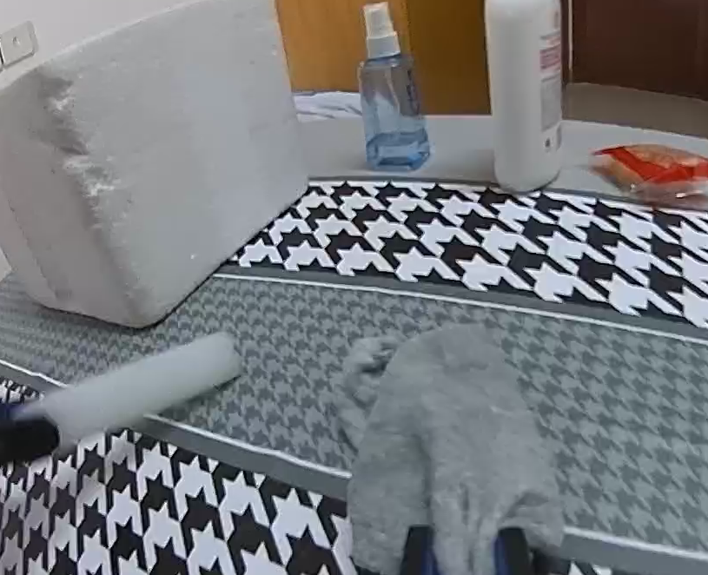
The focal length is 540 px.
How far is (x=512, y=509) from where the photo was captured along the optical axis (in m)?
0.116

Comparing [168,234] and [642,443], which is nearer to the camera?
[642,443]

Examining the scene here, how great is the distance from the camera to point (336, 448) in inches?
7.40

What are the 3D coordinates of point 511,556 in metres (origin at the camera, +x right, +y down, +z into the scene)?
(0.032, 0.056, 0.097)

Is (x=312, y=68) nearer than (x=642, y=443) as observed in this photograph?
No

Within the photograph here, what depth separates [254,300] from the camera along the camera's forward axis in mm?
286

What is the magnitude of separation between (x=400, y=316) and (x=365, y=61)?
21.6cm

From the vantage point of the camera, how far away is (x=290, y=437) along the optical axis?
0.650 ft

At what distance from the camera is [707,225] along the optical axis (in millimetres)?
264

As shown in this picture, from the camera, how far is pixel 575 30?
10.452ft

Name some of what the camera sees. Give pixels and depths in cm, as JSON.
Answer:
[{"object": "blue spray bottle", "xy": [390, 102], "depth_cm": 37.1}, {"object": "grey fluffy cloth", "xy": [442, 423], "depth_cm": 13.7}, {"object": "big white foam block", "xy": [134, 162], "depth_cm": 25.8}, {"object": "red snack packet", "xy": [659, 167], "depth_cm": 28.9}]

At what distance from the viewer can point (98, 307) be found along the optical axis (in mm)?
303

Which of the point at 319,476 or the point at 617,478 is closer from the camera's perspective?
the point at 617,478

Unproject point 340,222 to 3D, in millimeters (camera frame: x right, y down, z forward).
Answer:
(-10, -41, 340)

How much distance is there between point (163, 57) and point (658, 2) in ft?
12.139

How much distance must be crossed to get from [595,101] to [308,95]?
2.206 m

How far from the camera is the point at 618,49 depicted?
3.101 meters

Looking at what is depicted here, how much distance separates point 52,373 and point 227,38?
21.9cm
